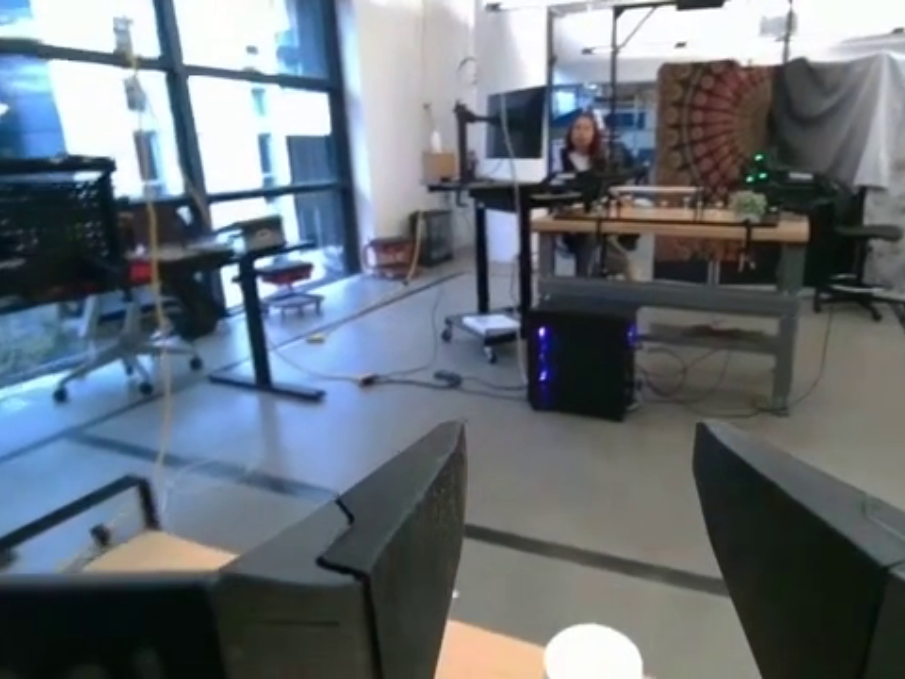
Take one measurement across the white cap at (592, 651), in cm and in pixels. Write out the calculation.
Real span ≈ 2.5 cm
Endpoints: (545, 651), (638, 651)
Apparent span = 638 - 545 = 93 px
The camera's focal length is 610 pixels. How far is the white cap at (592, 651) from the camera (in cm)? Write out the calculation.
Depth = focal length × real span / apparent span = 610 × 2.5 / 93 = 16.4 cm
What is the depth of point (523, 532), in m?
1.926
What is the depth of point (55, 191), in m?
1.795
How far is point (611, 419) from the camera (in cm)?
270.8
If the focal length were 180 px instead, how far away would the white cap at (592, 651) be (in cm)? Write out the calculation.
Depth = focal length × real span / apparent span = 180 × 2.5 / 93 = 4.8 cm
